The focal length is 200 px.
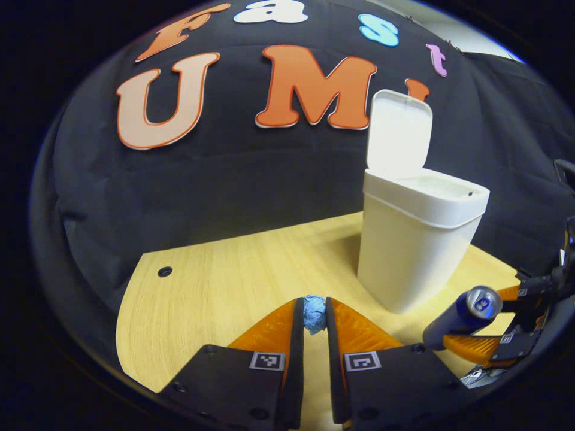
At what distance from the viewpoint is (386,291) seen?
322mm

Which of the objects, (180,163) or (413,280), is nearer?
(413,280)

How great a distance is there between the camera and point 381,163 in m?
0.337

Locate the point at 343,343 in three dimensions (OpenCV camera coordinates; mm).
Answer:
(25, 71, 71)

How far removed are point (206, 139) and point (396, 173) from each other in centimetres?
45.5

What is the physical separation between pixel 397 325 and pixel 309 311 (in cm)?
31.5

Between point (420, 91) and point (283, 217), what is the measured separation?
801 mm

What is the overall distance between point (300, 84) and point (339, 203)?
46.8cm

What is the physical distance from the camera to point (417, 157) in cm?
36.1

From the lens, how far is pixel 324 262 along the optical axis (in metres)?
0.509

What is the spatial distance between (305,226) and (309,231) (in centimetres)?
4.1

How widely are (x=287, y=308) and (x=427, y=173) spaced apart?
42.3 centimetres

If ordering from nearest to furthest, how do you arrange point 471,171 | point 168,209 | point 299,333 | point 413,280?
point 299,333 < point 413,280 < point 168,209 < point 471,171

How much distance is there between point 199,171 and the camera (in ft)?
1.516

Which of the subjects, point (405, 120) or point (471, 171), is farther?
point (471, 171)

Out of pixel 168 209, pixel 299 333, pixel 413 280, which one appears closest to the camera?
pixel 299 333

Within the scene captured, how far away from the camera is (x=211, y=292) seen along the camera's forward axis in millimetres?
431

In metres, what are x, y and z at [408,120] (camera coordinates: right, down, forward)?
(0.247, -0.236, 0.300)

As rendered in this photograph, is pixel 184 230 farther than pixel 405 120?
Yes

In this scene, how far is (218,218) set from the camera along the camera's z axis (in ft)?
1.822

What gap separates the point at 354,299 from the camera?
37.5 cm

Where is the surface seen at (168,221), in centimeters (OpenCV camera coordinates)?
(-36.6, 1.9, 50.3)

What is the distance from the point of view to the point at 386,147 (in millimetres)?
324
